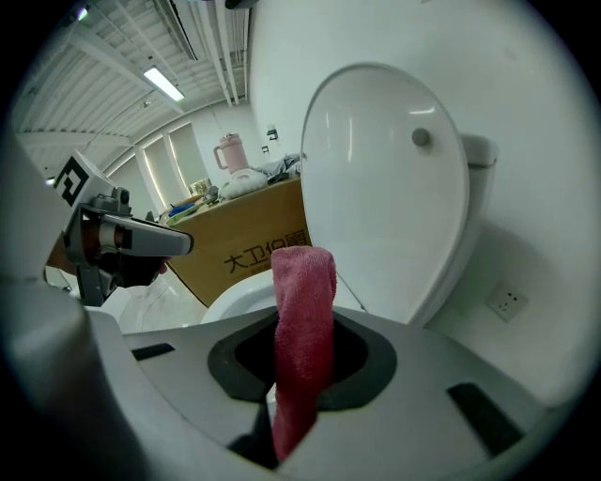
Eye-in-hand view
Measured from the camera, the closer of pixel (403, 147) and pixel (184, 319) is pixel (403, 147).
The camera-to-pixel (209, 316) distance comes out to 34.0 centimetres.
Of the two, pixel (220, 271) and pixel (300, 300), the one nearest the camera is pixel (300, 300).
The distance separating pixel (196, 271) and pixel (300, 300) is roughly 59.9 centimetres.
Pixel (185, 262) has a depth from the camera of 45.3 centimetres.
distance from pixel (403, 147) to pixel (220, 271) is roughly 63.6 centimetres
